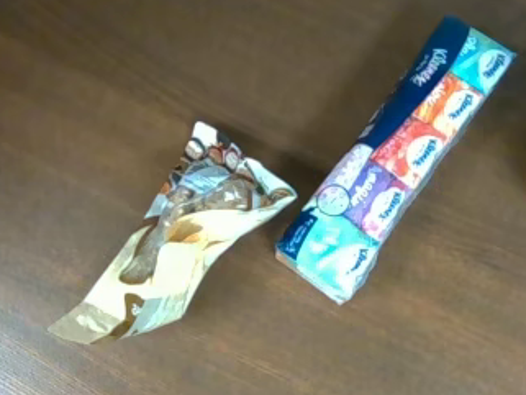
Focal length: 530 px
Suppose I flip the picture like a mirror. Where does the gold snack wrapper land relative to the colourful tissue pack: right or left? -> right
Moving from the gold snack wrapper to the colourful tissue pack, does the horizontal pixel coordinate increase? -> yes
